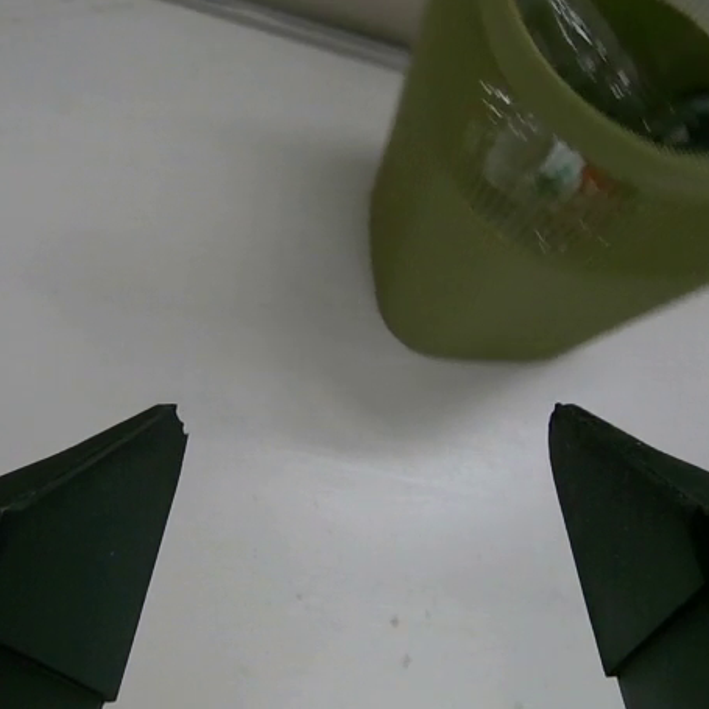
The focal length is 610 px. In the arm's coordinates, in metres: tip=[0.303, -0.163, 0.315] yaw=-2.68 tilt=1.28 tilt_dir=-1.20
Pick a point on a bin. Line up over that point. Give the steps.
Bin: at (485, 275)
Spot straight below the gripper: (259, 530)
Offset right in the image ≈ 0.109 m
Offset up in the image ≈ 0.133 m
Image right, in the arm's axes = (cos(yaw), sin(yaw)) = (cos(-2.68), sin(-2.68)) = (-0.895, -0.445)
Image up, in the arm's axes = (-sin(yaw), cos(yaw)) = (0.445, -0.895)
Move = offset right × image right + offset up × image up = 0.109 × (-0.895, -0.445) + 0.133 × (0.445, -0.895) = (-0.038, -0.168) m
Goal = tip + move = (0.303, -0.163) + (-0.038, -0.168) = (0.265, -0.331) m
Length of the move = √((-0.038)² + (-0.168)²) = 0.172 m
Lined up before the move (within 0.02 m)? 0.172 ≥ 0.02, so no
